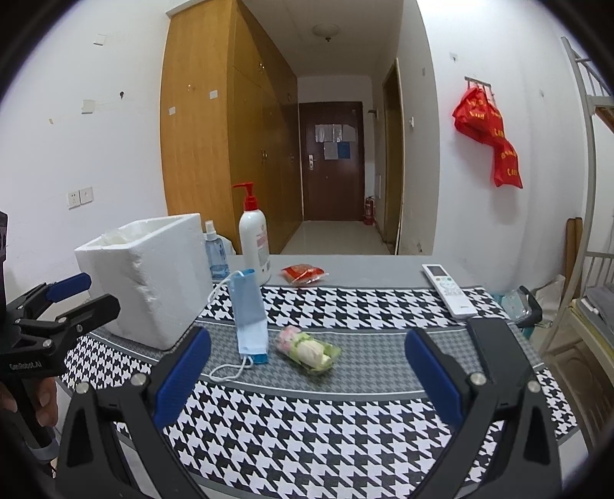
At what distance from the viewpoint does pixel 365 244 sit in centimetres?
283.8

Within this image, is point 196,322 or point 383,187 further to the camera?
point 383,187

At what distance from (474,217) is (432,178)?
35.1cm

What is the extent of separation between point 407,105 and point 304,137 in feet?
7.528

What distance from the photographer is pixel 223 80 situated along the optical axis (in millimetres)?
1114

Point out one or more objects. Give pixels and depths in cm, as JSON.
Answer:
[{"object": "pump bottle", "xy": [253, 238], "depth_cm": 41.5}, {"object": "spray bottle", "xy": [215, 251], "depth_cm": 47.2}]

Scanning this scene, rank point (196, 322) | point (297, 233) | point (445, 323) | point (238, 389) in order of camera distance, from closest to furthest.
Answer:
point (238, 389)
point (445, 323)
point (196, 322)
point (297, 233)

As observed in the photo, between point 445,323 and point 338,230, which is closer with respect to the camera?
point 445,323

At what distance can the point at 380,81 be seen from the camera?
2.237 metres

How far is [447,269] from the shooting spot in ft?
1.572

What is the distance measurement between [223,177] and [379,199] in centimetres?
232.4

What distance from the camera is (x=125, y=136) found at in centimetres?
98.6

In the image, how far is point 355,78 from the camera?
2.917 meters

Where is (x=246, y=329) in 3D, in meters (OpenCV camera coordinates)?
(-0.086, 0.096, 0.317)

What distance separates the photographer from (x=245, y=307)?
315 millimetres

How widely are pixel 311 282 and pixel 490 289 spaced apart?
1537 millimetres

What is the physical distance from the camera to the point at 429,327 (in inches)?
12.20

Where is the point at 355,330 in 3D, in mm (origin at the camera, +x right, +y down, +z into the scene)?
(69, 99, 321)
